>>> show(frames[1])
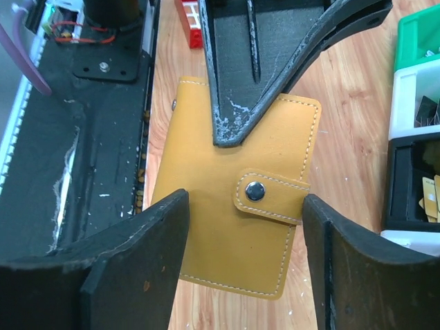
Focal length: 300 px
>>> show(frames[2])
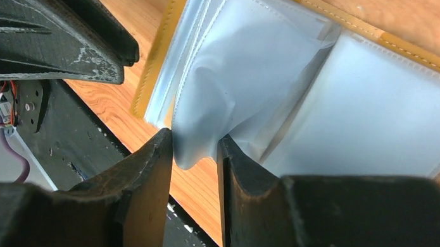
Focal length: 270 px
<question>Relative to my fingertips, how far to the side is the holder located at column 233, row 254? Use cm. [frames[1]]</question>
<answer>0.6 centimetres to the left</answer>
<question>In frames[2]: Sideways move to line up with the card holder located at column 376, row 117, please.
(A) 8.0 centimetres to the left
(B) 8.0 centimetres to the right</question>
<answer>B</answer>
